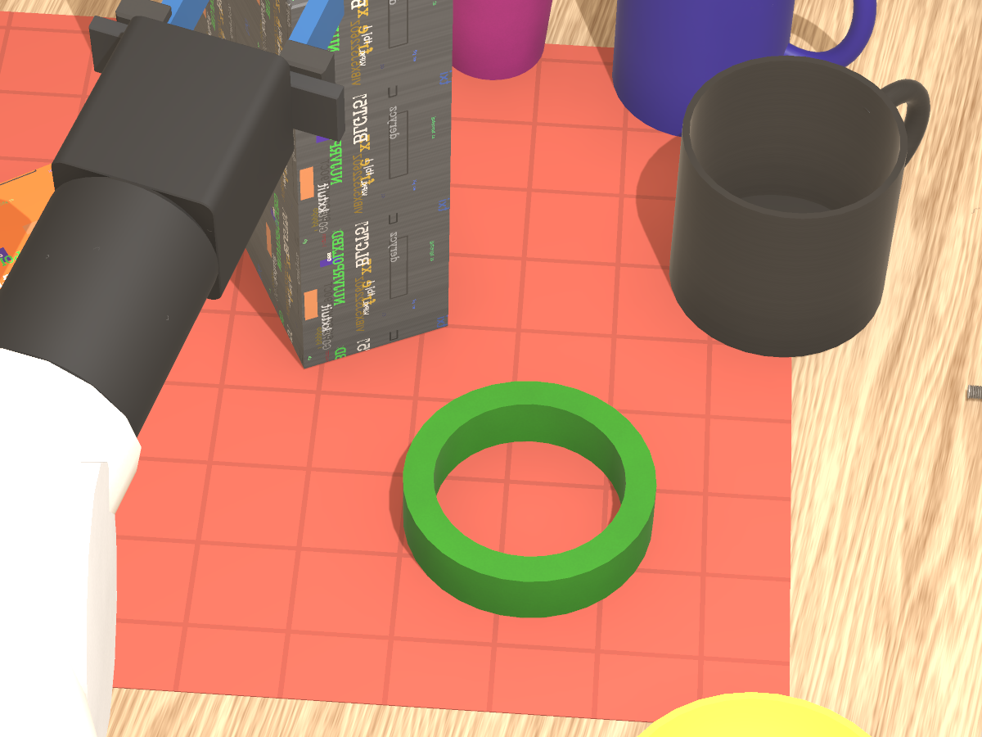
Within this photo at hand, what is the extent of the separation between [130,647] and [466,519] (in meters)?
0.14

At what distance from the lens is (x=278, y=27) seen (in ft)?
4.02

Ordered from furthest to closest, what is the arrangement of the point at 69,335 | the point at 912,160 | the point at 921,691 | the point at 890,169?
the point at 912,160 > the point at 890,169 > the point at 921,691 > the point at 69,335

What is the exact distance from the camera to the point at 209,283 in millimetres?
1018

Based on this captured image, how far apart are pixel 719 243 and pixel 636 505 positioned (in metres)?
0.12

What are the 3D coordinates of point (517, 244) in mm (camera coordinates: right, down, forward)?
(11, -53, 1405)

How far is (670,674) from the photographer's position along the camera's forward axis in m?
1.26

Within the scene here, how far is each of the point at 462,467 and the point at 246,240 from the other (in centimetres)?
29.6

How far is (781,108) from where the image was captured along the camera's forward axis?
1380mm

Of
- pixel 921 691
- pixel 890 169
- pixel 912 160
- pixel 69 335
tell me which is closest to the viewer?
pixel 69 335

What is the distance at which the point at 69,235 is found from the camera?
992 mm

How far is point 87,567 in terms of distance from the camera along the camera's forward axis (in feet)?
2.98

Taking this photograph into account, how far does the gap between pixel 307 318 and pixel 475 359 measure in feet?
0.25

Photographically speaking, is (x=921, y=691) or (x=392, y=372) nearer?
(x=921, y=691)

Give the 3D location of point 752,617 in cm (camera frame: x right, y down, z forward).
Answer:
(10.2, 9.7, 128.2)

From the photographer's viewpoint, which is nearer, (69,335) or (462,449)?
(69,335)

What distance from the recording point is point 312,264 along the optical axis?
1310 millimetres

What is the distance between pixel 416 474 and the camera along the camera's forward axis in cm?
129.4

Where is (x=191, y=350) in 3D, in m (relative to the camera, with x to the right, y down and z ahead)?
(-0.124, -0.007, 1.363)

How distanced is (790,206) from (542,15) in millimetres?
140

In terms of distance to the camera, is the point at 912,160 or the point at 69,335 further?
the point at 912,160

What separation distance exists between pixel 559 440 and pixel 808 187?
0.568 feet

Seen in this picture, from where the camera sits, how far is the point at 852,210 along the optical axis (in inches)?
51.39
